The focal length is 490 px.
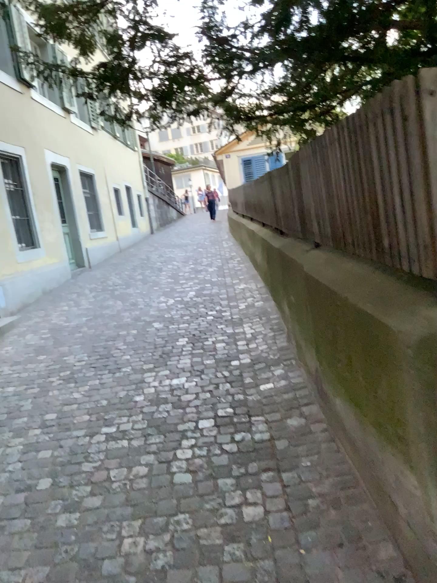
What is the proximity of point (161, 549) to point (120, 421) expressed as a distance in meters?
1.21

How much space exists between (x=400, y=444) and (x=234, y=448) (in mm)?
1205

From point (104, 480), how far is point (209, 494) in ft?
1.86

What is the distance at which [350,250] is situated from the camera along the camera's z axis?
7.93ft

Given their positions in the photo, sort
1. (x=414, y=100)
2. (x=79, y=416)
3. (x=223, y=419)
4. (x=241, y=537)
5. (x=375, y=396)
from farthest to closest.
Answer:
(x=79, y=416)
(x=223, y=419)
(x=241, y=537)
(x=375, y=396)
(x=414, y=100)

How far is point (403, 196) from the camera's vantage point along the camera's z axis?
154 centimetres

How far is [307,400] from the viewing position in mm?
3012

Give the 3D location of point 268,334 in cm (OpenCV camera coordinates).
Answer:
(46, 45, 439)

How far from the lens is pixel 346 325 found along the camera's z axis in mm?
2051

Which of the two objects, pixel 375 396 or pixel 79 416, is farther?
pixel 79 416

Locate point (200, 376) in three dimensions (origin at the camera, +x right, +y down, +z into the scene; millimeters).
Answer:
(-129, 683, 3664)

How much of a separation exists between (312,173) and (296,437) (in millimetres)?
1501

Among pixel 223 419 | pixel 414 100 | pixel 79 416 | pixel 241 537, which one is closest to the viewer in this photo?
pixel 414 100

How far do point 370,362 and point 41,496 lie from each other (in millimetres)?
1728

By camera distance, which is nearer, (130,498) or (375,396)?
(375,396)

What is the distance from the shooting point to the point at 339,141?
2143mm

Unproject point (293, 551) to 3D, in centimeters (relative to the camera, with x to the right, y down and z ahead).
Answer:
(29, 101, 184)

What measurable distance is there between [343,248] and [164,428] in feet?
4.89

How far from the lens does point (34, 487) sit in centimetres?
247

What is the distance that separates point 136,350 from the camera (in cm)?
444

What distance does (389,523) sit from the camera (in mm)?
1859

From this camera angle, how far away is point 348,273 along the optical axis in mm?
2225
